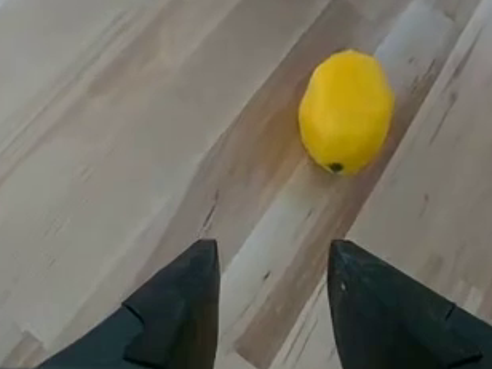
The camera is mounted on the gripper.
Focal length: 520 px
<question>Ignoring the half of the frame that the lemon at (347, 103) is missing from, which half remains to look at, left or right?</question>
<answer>right</answer>
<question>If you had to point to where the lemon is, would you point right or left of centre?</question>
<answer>right</answer>
